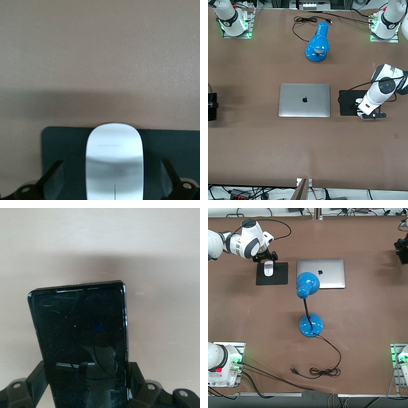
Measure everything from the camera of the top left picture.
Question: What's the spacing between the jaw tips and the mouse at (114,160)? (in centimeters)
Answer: About 0.4 centimeters from the mouse at (114,160).

